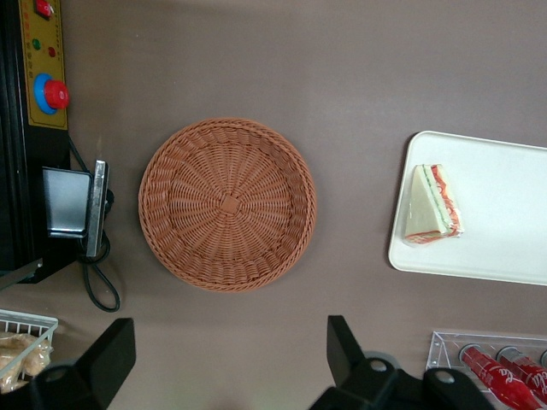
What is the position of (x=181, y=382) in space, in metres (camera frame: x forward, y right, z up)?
(0.661, -0.189, -0.347)

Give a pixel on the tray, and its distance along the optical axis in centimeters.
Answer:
(504, 213), 63.8 centimeters

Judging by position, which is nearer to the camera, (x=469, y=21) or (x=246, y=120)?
(x=246, y=120)

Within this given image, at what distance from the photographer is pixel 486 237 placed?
25.35 inches

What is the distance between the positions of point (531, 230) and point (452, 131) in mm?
258

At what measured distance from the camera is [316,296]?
2.123ft

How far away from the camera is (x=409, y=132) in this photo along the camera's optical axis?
23.79 inches

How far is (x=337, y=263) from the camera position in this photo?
2.093ft

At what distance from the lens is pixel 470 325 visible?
676 millimetres

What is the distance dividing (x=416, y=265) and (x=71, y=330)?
67.7 centimetres

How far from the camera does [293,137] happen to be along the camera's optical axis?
593 millimetres

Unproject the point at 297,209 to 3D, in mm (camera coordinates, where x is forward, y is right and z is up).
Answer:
(582, 38, 0)

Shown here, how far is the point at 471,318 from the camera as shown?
67.3 centimetres

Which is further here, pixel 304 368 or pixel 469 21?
pixel 304 368

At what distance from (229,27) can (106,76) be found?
0.224m

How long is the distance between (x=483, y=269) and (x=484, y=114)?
0.301 metres

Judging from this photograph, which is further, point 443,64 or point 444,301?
point 444,301

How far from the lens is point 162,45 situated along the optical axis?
555 mm
